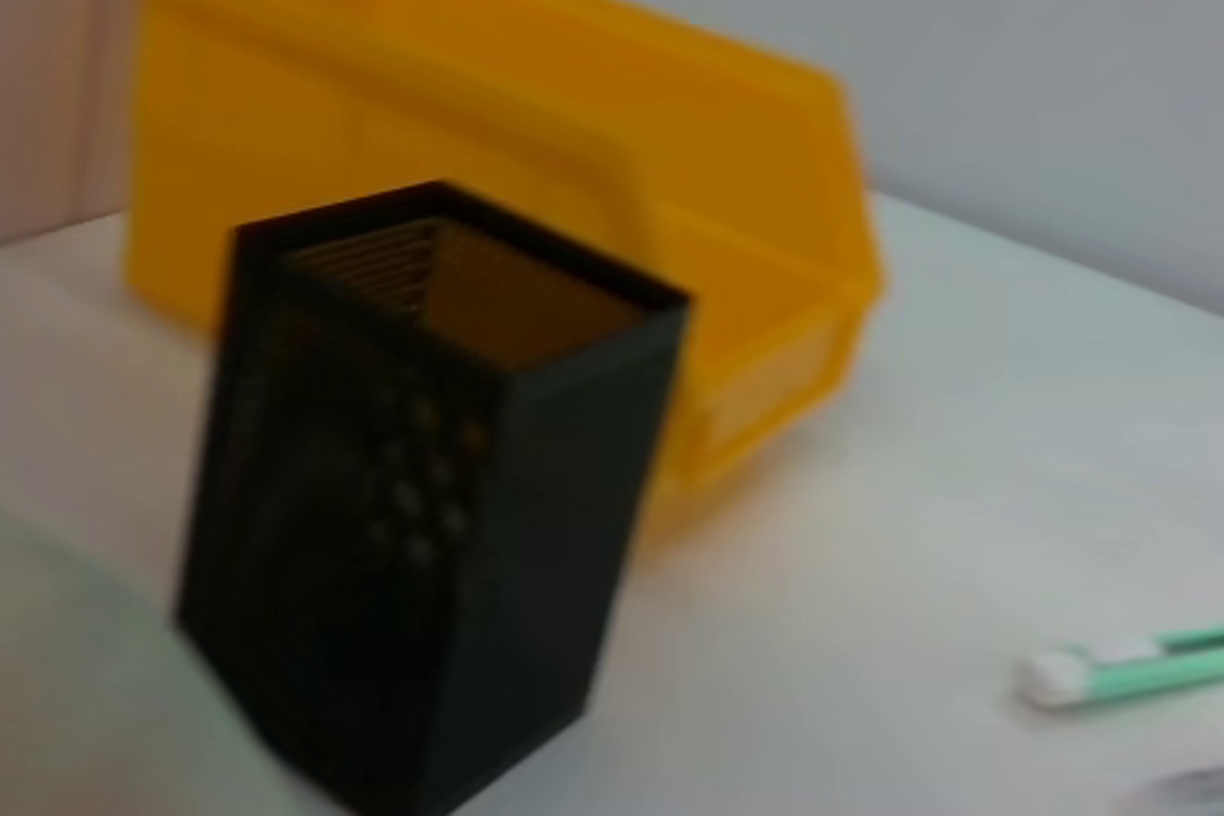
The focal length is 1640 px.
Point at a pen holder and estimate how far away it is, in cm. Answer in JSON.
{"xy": [420, 509], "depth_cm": 31.0}
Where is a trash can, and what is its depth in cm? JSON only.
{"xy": [463, 133], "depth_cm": 43.9}
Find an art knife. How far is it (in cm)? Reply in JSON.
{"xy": [1165, 660], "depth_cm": 44.9}
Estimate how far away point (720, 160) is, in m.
0.54
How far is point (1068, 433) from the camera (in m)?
0.61
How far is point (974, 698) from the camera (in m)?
0.43
